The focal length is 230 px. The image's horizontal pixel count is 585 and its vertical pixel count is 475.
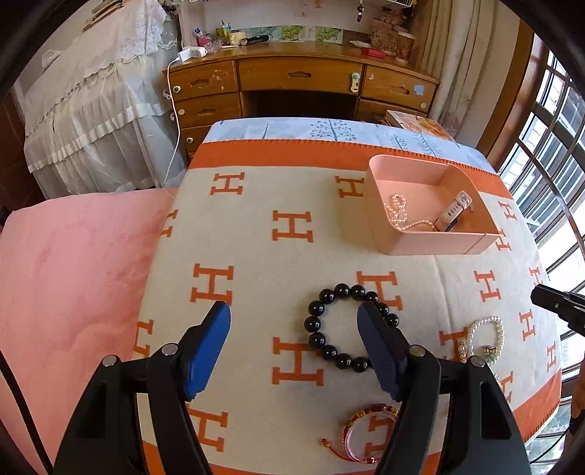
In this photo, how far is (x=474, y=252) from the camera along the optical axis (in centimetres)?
23.6

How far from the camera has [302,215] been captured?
0.269m

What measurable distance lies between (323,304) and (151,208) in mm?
463

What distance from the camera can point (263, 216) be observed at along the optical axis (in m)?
0.268

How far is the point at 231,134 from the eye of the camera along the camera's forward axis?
1.220ft

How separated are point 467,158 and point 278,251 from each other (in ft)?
1.591

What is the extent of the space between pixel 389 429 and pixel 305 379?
0.101m

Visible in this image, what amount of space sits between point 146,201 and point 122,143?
29.13 inches

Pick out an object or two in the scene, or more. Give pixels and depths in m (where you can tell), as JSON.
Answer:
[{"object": "blanket", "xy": [256, 255], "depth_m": 0.240}, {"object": "black bead bracelet", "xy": [347, 325]}, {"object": "red cord bracelet", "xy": [365, 434]}]

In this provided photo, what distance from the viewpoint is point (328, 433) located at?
0.484 feet

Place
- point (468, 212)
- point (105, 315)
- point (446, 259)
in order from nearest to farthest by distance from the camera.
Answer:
1. point (446, 259)
2. point (468, 212)
3. point (105, 315)

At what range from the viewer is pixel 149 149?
86.7cm

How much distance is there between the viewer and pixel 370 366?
0.179 meters

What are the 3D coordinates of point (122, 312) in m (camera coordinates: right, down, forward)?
(-0.318, 0.122, 0.325)

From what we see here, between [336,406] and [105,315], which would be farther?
[105,315]

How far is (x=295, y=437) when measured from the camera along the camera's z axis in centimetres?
14.6

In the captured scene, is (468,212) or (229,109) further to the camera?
(229,109)

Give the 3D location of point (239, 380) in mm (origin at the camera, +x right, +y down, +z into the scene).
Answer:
(-46, 119, 175)
